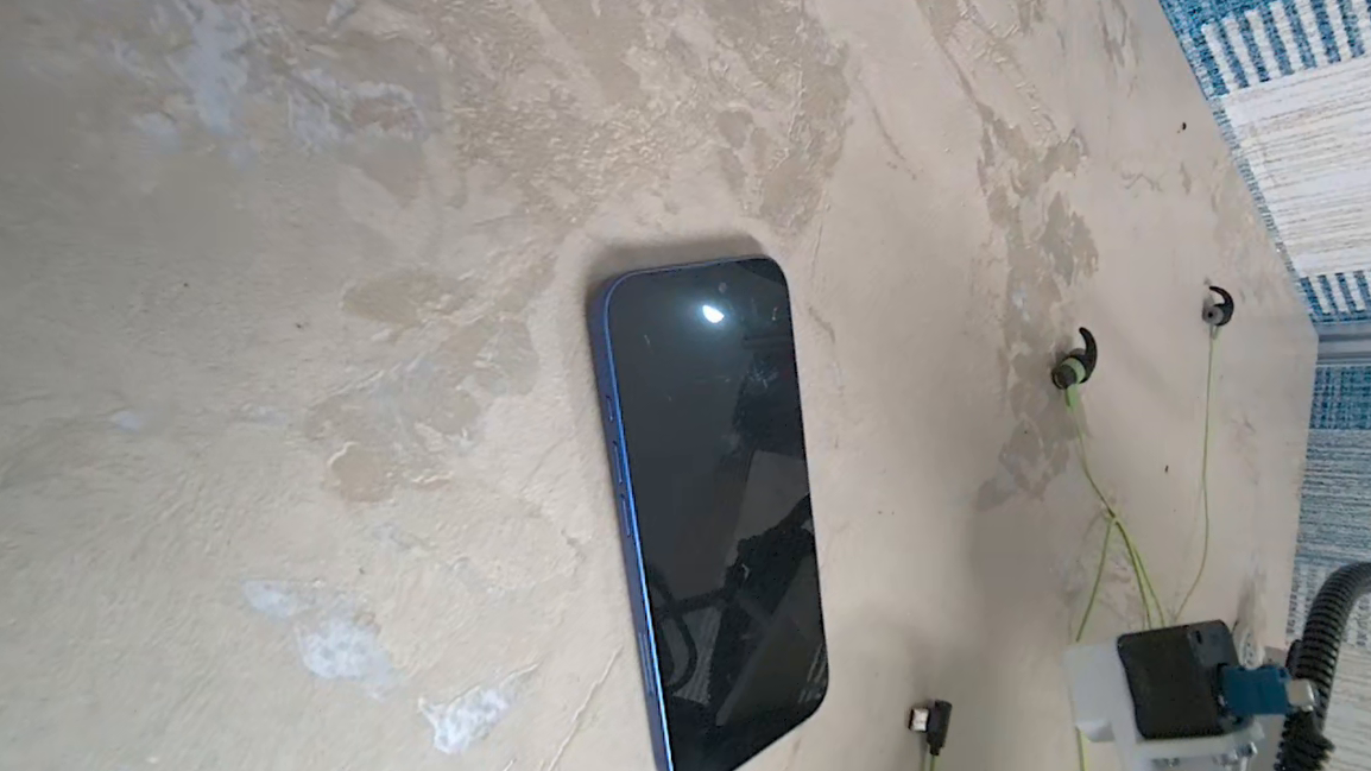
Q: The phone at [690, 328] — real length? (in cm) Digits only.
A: 14
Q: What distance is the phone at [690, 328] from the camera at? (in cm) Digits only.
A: 23
